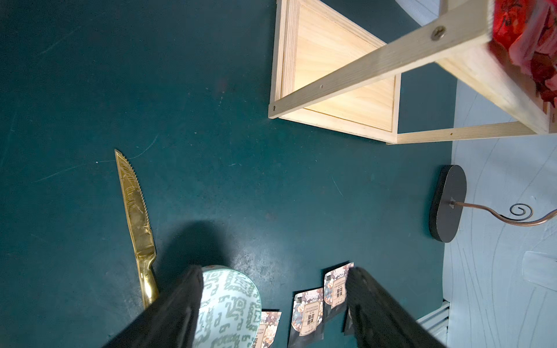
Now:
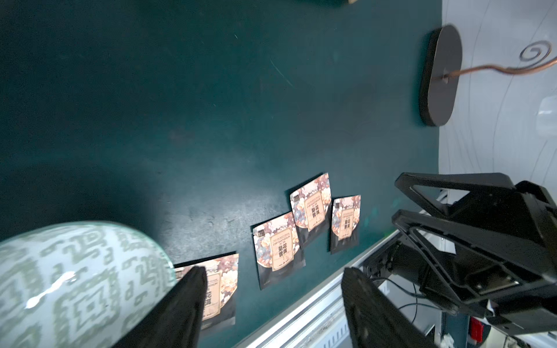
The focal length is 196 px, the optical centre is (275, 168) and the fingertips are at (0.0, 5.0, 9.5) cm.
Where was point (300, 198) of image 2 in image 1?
[331, 279]
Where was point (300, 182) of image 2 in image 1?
[333, 265]
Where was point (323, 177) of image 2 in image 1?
[349, 265]
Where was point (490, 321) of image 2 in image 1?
out of view
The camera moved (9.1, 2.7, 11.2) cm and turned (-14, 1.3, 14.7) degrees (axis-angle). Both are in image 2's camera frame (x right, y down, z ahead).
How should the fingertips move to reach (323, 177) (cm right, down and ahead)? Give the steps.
Match in image 1: (349, 265)
Lens distortion: small
With the camera's turn undone = (349, 265) rotated by (14, -1.3, -14.7) degrees = (353, 192)
Shift in x = 353 - 323 = 30 px
Pixels from centre = 353 - 275 = 78 px
Depth = (focal length · move right - pixels from centre · move ahead) / shift = (196 · 9.1 - 78 · 11.2) / 30 = (1783.6 - 873.6) / 30 = 910 / 30 = 30.3 cm
Right of the camera = (x - centre x) · depth / focal length = (323 - 275) · 30.3 / 196 = 7.4 cm
Down from the camera = (y - centre y) · depth / focal length = (177 - 168) · 30.3 / 196 = 1.4 cm
From the fingertips = (right, down, depth) - fingertips = (7.4, 1.4, 30.3) - (0.0, 5.0, 9.5) = (7.4, -3.6, 20.8) cm
If I closed now, would that point be between the fingertips? no
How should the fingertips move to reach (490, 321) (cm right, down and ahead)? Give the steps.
Match in image 1: out of view, so can't triangulate
Depth by eye ≈ 19.5 cm
Right of the camera ≈ 21.5 cm
Down from the camera ≈ 14.4 cm
From the fingertips = (right, down, depth) - fingertips = (21.5, 14.4, 19.5) - (0.0, 5.0, 9.5) = (21.5, 9.4, 10.0) cm
If I closed now, would that point be between the fingertips? no
